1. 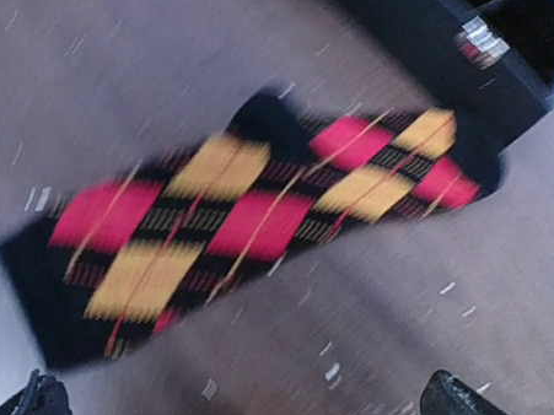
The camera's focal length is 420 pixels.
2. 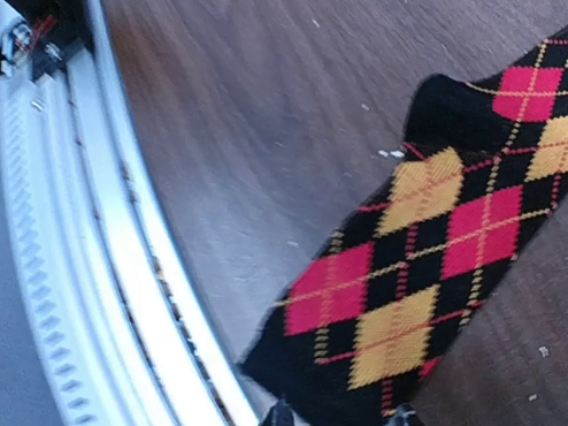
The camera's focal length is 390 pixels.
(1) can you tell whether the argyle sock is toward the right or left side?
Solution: Right
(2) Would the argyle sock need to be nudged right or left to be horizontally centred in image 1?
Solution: Right
